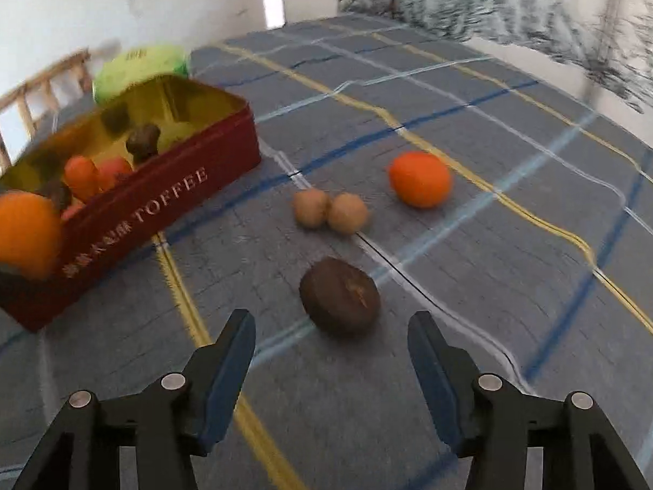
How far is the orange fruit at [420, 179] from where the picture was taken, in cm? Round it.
Around 20 cm.

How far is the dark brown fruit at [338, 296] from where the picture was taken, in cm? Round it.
Around 15 cm.

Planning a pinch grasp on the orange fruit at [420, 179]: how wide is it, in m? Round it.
Around 0.04 m across.

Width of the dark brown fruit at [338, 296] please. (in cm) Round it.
I'd estimate 4 cm.

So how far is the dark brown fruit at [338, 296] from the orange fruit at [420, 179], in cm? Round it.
Roughly 10 cm in a straight line.

